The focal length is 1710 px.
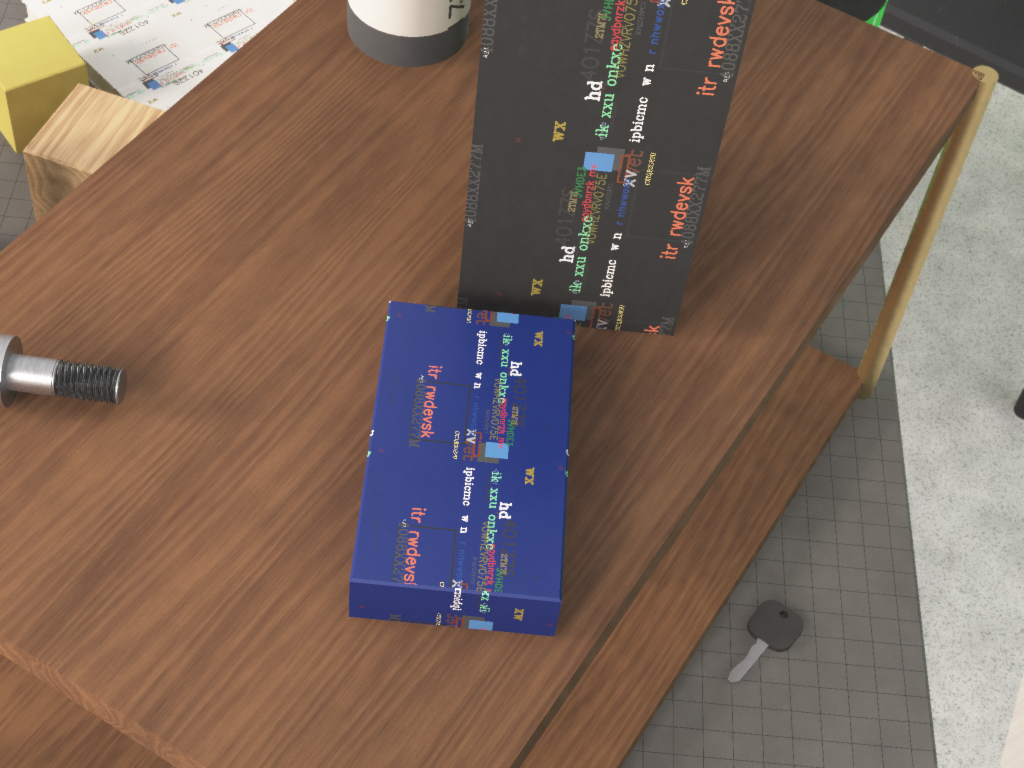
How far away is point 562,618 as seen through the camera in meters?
0.511

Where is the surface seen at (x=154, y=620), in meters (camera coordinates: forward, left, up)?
(0.498, 0.104, -0.069)

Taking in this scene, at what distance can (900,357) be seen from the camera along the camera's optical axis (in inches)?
82.89

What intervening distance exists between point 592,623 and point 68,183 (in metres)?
0.436

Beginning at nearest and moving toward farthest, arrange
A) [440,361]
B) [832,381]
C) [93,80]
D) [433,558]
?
[433,558]
[440,361]
[832,381]
[93,80]

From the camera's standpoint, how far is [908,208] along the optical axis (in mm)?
2274

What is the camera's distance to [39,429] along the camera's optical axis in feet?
1.764

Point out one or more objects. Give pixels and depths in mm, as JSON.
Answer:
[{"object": "bolt", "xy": [55, 376], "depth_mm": 531}, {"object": "block", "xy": [35, 78], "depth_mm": 872}]

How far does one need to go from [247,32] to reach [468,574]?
0.542m

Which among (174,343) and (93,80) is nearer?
(174,343)

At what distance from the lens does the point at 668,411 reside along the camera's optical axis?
22.21 inches

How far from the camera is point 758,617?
0.755 metres

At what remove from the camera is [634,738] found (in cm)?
70.1

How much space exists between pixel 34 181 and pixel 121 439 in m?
0.343

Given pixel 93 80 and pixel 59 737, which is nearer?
pixel 59 737

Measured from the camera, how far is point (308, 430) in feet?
1.793

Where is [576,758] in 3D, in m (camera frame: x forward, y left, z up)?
(0.693, -0.026, -0.152)

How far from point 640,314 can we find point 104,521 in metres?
0.189
